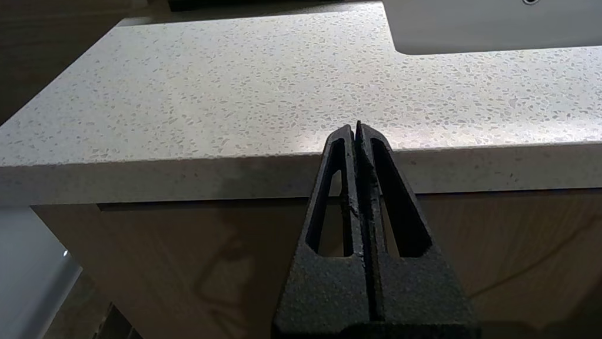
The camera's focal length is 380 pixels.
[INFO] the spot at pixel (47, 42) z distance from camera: 0.572 metres.
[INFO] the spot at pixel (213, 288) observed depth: 0.372 metres.
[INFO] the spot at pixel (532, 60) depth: 0.293 metres.
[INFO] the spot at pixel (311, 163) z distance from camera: 0.250 metres.
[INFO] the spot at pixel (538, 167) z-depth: 0.235 metres.
